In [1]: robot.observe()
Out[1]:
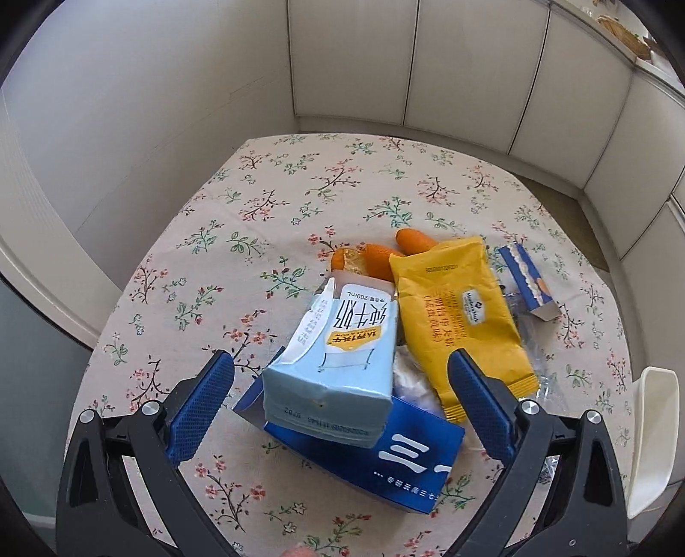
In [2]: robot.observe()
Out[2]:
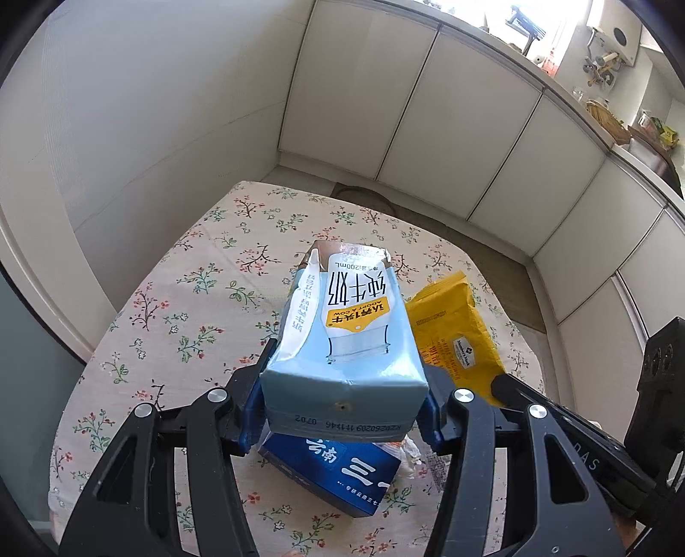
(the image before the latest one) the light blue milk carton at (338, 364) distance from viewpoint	103 millimeters.
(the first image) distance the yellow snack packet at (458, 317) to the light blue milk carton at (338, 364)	97 millimeters.
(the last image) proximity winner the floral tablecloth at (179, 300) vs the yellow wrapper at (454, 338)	The yellow wrapper.
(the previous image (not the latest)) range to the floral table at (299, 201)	274 millimeters.
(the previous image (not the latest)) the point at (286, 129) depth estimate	809 millimeters.
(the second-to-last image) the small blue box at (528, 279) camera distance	162 millimeters.
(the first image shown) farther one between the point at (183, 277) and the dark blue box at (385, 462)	The point at (183, 277).
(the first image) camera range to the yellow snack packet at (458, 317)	161 millimeters.
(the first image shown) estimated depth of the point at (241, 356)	186 millimeters.
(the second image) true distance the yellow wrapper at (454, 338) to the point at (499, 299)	835 millimeters.
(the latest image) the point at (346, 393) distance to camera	71 millimeters.
